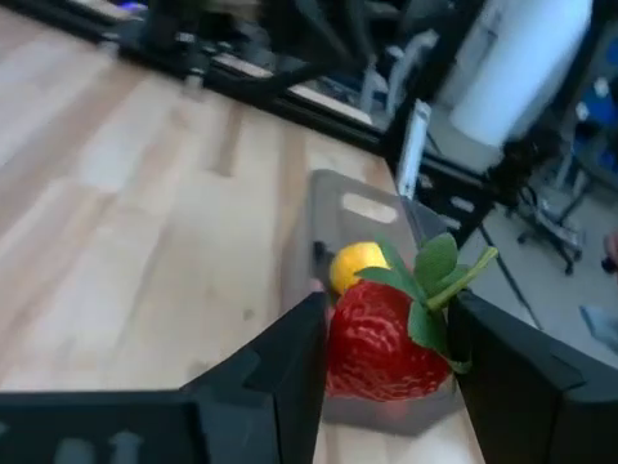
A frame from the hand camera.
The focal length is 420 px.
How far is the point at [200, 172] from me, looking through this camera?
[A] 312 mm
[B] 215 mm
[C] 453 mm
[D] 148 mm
C
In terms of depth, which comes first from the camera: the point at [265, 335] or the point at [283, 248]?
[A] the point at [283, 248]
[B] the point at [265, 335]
B
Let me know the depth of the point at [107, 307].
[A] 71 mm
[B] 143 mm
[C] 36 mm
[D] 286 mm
D
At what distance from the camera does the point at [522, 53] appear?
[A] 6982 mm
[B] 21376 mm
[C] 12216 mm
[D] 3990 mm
D
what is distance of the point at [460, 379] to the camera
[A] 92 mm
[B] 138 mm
A
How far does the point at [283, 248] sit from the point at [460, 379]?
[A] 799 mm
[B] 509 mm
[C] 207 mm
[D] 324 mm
D
